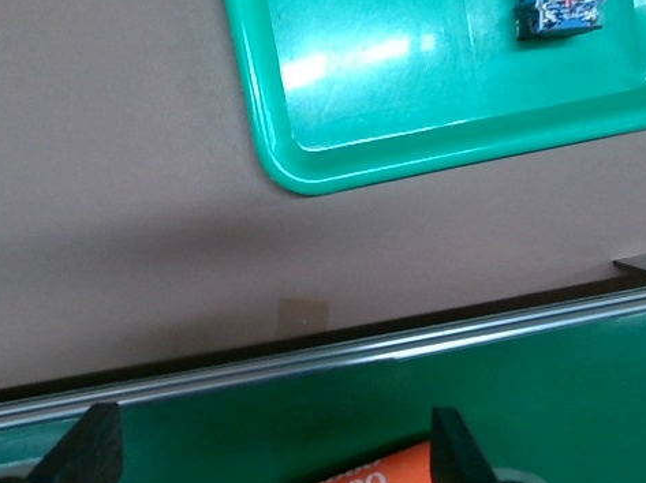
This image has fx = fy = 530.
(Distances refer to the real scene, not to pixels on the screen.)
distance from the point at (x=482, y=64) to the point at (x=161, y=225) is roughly 0.20 meters
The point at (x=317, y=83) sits 0.29 meters from the camera.
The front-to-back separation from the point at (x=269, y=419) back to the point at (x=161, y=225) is 0.05 meters.
